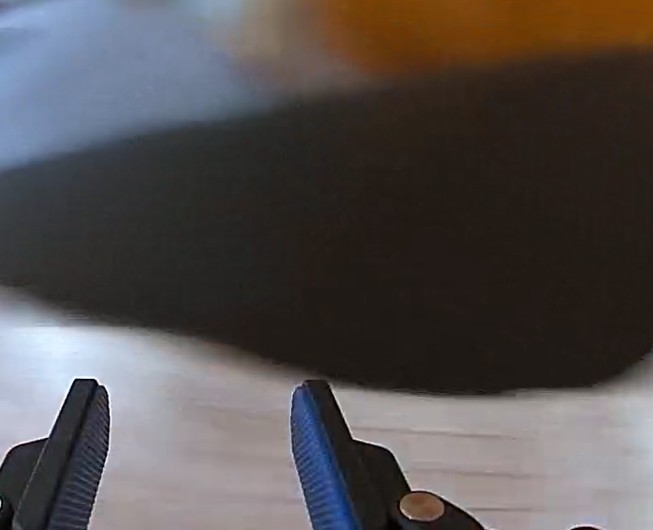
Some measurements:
Input: whether pixel (153, 496) is farther from the viewer than pixel (277, 359)
Yes or no?
Output: No.
Input: Would pixel (413, 269) be farther from the viewpoint than pixel (143, 55)? Yes or no?
Output: No.
Input: What's the spatial distance between pixel (123, 224) and pixel (143, 55)?
Output: 360 mm.
